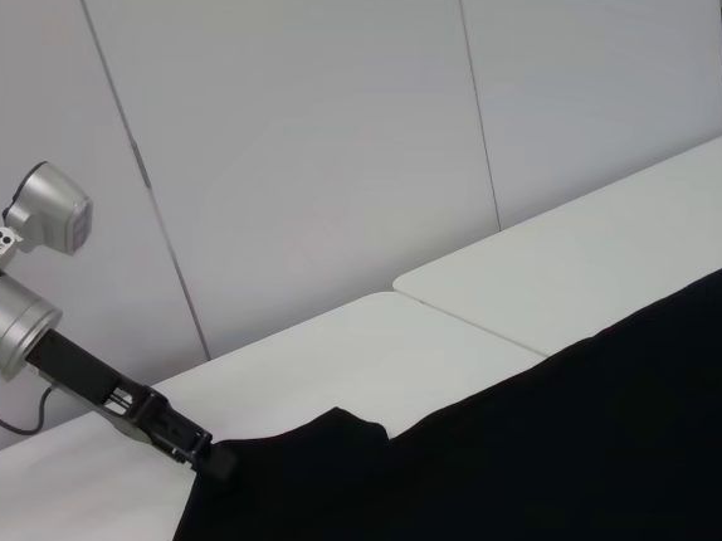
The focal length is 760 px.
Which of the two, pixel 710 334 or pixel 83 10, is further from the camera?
pixel 83 10

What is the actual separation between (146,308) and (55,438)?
0.149 m

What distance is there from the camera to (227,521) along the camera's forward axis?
19.66 inches

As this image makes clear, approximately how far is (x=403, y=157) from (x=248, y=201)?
7.32 inches

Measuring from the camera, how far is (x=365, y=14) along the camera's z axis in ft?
2.613

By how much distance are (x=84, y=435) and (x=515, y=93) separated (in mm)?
596

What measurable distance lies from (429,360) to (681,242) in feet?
0.974

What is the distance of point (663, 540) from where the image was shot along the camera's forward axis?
1.303ft

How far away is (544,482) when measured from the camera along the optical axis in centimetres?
46.2

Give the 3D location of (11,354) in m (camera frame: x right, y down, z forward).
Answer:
(-0.217, 0.052, 0.481)

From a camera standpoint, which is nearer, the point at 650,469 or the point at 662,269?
the point at 650,469

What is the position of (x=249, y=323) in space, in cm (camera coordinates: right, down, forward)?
(-12.0, 5.8, 82.4)

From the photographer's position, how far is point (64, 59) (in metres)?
0.690

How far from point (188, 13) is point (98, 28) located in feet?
0.269

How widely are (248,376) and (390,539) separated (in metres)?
0.294

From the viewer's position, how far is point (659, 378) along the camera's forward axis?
1.759 feet

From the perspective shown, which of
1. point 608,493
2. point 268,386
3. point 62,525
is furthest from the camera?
point 268,386

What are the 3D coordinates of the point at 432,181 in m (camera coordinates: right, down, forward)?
(0.083, -0.103, 0.882)

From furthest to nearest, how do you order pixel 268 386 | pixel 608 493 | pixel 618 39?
pixel 618 39 → pixel 268 386 → pixel 608 493

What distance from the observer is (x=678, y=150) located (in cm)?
103.2

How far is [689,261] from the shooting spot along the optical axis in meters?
0.708

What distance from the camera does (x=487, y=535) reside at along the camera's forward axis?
43.2cm

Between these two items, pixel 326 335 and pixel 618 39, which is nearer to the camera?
pixel 326 335
